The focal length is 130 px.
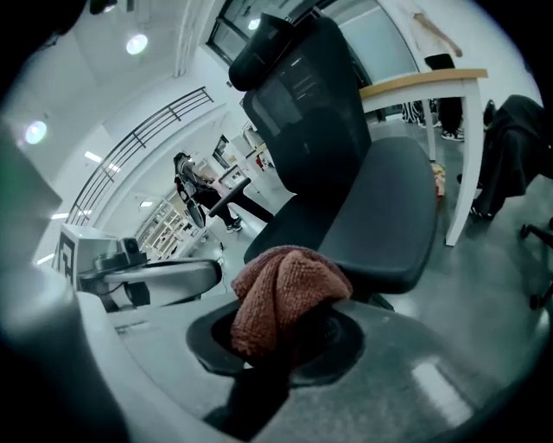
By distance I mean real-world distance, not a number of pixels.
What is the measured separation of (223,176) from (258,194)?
4.481ft

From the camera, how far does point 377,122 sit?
174.8 centimetres

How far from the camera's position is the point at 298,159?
494 mm

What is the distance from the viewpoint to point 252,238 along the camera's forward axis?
1.592m

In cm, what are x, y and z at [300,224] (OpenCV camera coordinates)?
(9.0, 0.3, 51.1)

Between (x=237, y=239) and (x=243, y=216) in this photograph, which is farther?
(x=243, y=216)

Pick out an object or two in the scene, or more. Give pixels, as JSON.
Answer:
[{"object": "bunched reddish cloth", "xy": [284, 291]}]

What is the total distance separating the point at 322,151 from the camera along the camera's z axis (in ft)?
1.319

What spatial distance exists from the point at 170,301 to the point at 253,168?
452.3cm

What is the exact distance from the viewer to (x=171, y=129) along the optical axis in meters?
2.462

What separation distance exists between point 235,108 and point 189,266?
4632mm

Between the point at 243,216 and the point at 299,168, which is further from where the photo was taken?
the point at 243,216

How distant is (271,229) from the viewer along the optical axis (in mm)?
602

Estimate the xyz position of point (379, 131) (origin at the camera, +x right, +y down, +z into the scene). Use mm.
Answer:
(1615, -1467, 1496)

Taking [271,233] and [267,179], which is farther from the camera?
[267,179]

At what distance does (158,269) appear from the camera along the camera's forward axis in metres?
0.083

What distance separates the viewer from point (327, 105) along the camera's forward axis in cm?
28.8

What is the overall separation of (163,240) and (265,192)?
2.980 meters
